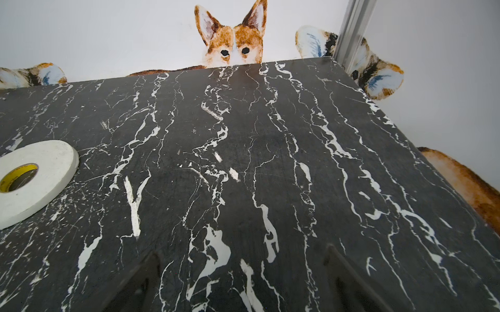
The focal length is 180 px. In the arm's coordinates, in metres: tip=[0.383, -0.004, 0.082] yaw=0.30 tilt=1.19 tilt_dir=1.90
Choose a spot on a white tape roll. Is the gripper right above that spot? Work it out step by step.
White tape roll: at (49, 156)
Where the gripper would land: (248, 281)
Error right in the image ≈ -0.270 m
Error up in the image ≈ 0.131 m
Image right, in the arm's axes = (cos(yaw), sin(yaw)) = (cos(0.30), sin(0.30)) = (0.955, 0.296)
Image up, in the arm's axes = (-sin(yaw), cos(yaw)) = (-0.296, 0.955)
Move = error right · image right + error up · image up = -0.270 · (0.955, 0.296) + 0.131 · (-0.296, 0.955) = (-0.297, 0.045) m
New position = tip + move = (0.383, -0.004) + (-0.297, 0.045) = (0.086, 0.041) m
Distance to move = √((-0.297)² + 0.045²) = 0.300 m
Lined up (within 0.02 m)? 0.300 ≥ 0.02, so no
